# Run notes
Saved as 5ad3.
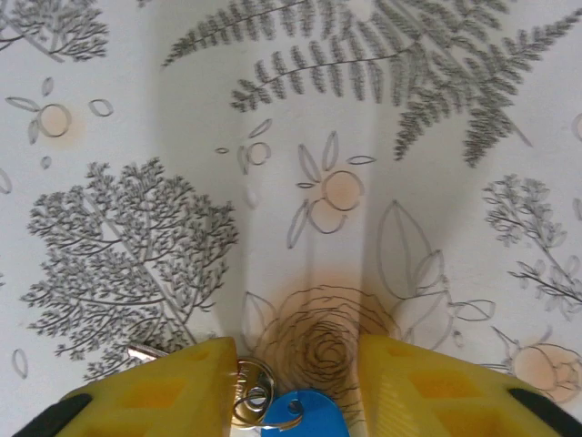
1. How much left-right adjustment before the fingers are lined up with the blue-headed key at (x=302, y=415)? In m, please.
Right by 0.001 meters
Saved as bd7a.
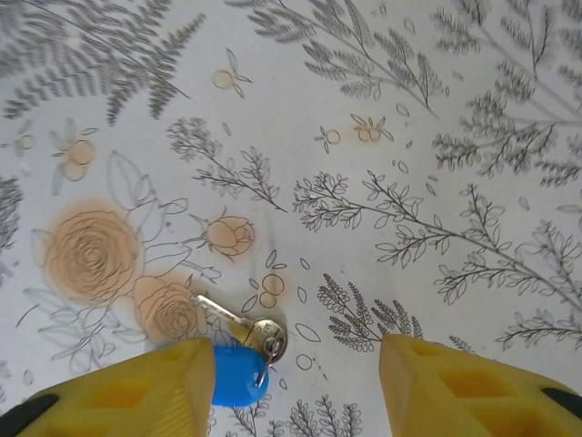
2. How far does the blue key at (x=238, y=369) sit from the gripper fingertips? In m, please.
0.050 meters
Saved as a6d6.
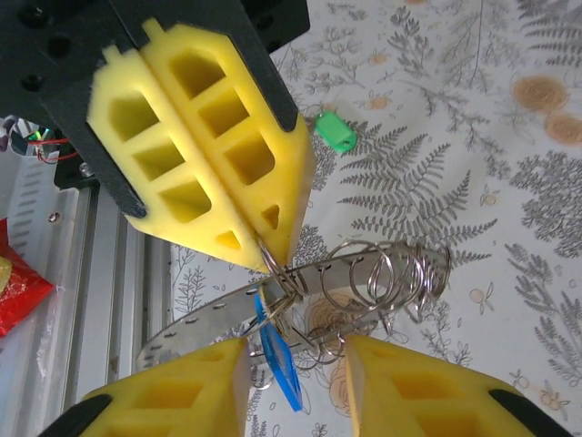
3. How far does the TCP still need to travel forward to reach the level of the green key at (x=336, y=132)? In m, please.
0.233 meters
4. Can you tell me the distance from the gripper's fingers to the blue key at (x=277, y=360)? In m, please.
0.010 meters
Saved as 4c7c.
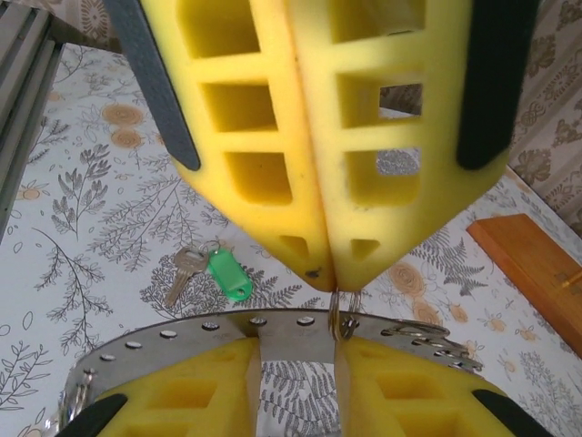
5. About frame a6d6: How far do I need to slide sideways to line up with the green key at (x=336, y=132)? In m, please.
Right by 0.037 meters
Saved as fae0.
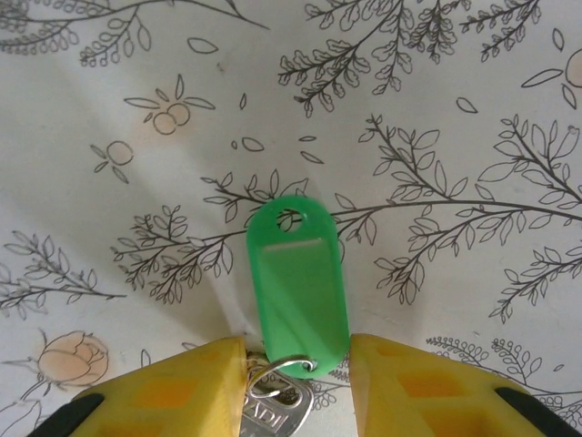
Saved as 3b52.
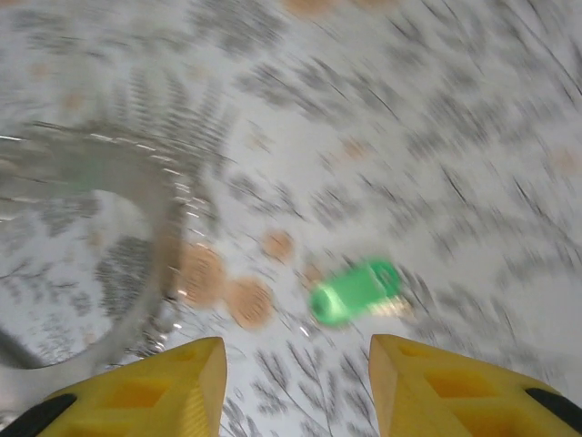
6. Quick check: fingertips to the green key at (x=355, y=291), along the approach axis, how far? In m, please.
0.081 meters
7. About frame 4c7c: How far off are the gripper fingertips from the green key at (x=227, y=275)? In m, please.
0.183 meters
